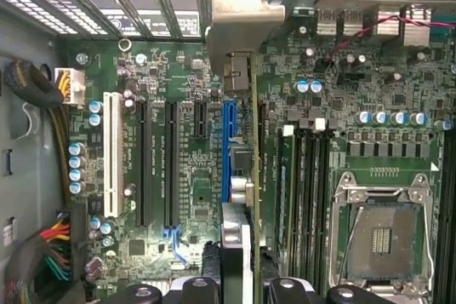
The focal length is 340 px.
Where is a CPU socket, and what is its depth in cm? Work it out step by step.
Pixel: (379, 223)
Endpoints: (329, 232), (430, 234)
Span in the image = sqrt((430 - 329)^2 + (234 - 232)^2) = 101 px
Real span ≈ 7.4 cm
Distance from the camera = focal length * real span / span in the image = 340 * 7.4 / 101 = 24.9 cm
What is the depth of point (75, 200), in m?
0.242
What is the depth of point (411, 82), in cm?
24.3
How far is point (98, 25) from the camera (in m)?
0.203
